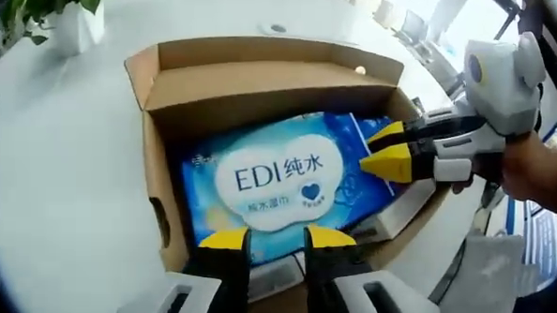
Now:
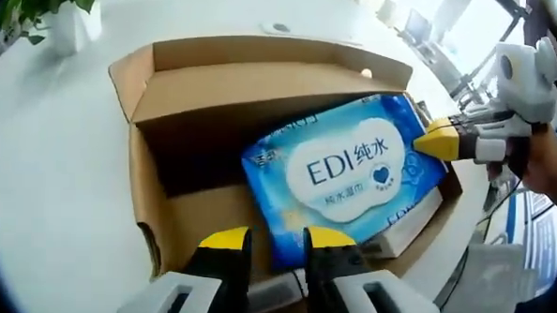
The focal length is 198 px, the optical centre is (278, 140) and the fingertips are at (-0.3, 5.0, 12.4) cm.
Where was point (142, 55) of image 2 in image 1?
[149, 54]
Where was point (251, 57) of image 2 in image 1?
[251, 56]
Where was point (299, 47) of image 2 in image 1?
[297, 47]
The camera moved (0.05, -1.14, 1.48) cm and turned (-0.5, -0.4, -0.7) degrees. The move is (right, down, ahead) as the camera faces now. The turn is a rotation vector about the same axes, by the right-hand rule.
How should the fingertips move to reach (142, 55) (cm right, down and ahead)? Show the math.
Match in image 1: (149, 54)
Lens distortion: too large to triangulate
Estimated depth: about 14.5 cm
Right of the camera: about -13.2 cm
Down from the camera: about -8.2 cm
Offset = (right, down, depth) - fingertips = (-13.2, -8.2, 14.5) - (-0.3, 5.0, 12.4) = (-12.9, -13.2, 2.1) cm
If I closed now, would that point be between the fingertips? no
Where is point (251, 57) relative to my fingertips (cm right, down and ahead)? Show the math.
Match in image 1: (251, 56)
Lens distortion: small
Corrected for the turn = (251, 56) rotated by (0.5, 0.4, 0.7) degrees = (253, 54)
Parallax in y = 54 - 57 = -3 px, too small to triangulate
Estimated depth: about 26.1 cm
Right of the camera: about -3.8 cm
Down from the camera: about -11.8 cm
Offset = (right, down, depth) - fingertips = (-3.8, -11.8, 26.1) - (-0.3, 5.0, 12.4) = (-3.5, -16.8, 13.7) cm
If I closed now, would that point be between the fingertips? no
